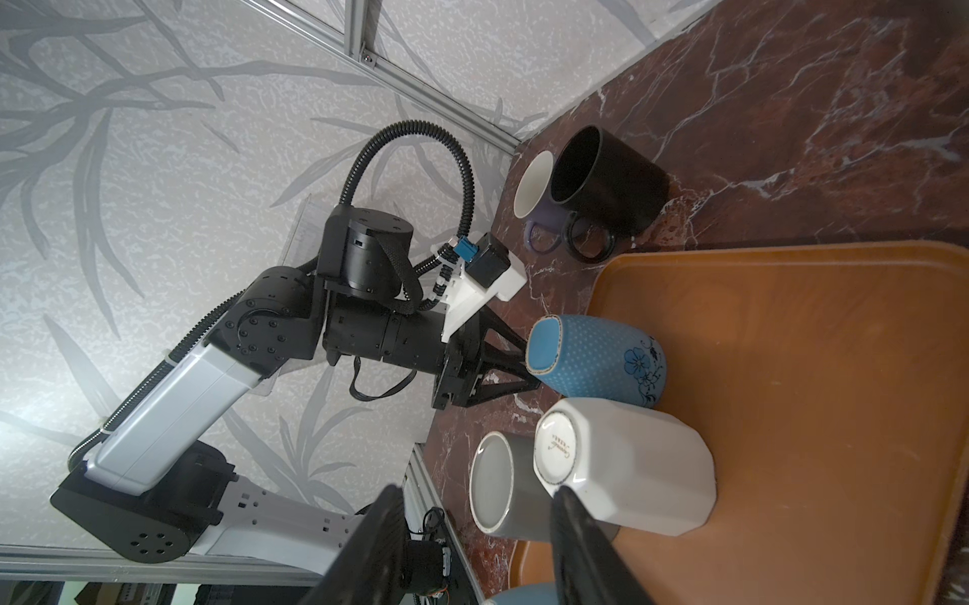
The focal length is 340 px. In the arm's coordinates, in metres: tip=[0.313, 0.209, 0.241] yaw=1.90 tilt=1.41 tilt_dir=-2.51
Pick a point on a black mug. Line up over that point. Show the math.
Black mug: pixel (607, 183)
Going straight down, the gripper lands at: (858, 566)
Gap right in the picture ≈ 0.012 m, after correcting for the viewing angle (in raw pixels, the point is left of the landing spot)
Gap up in the picture ≈ 0.285 m
Picture right, in the arm's axes = (cos(yaw), sin(yaw)) = (cos(1.90), sin(1.90)) = (-0.323, 0.946)
Picture up, in the arm's axes = (-sin(yaw), cos(yaw)) = (-0.946, -0.323)
Move = gap right · picture right + gap up · picture up = 0.012 · (-0.323, 0.946) + 0.285 · (-0.946, -0.323) = (-0.273, -0.081) m
Goal = tip + move = (0.313, 0.209) + (-0.273, -0.081) = (0.040, 0.128) m
Distance to move = √((-0.273)² + (-0.081)²) = 0.285 m
Lined up before moving (within 0.02 m)? 0.285 ≥ 0.02, so no
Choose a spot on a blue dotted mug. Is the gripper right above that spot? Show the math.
Blue dotted mug: pixel (590, 356)
Going straight down, the gripper lands at: (858, 566)
Gap right in the picture ≈ -0.061 m
Gap up in the picture ≈ 0.134 m
Picture right, in the arm's axes = (cos(yaw), sin(yaw)) = (cos(1.90), sin(1.90)) = (-0.323, 0.946)
Picture up, in the arm's axes = (-sin(yaw), cos(yaw)) = (-0.946, -0.323)
Move = gap right · picture right + gap up · picture up = -0.061 · (-0.323, 0.946) + 0.134 · (-0.946, -0.323) = (-0.107, -0.101) m
Goal = tip + move = (0.313, 0.209) + (-0.107, -0.101) = (0.206, 0.108) m
Distance to move = √((-0.107)² + (-0.101)²) = 0.147 m
Lined up (within 0.02 m)? 0.147 ≥ 0.02, so no
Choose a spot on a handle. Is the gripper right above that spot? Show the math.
Handle: pixel (607, 248)
Going straight down, the gripper lands at: (858, 566)
Gap right in the picture ≈ -0.046 m
Gap up in the picture ≈ 0.287 m
Picture right, in the arm's axes = (cos(yaw), sin(yaw)) = (cos(1.90), sin(1.90)) = (-0.323, 0.946)
Picture up, in the arm's axes = (-sin(yaw), cos(yaw)) = (-0.946, -0.323)
Move = gap right · picture right + gap up · picture up = -0.046 · (-0.323, 0.946) + 0.287 · (-0.946, -0.323) = (-0.257, -0.136) m
Goal = tip + move = (0.313, 0.209) + (-0.257, -0.136) = (0.056, 0.073) m
Distance to move = √((-0.257)² + (-0.136)²) = 0.291 m
Lined up (within 0.02 m)? 0.291 ≥ 0.02, so no
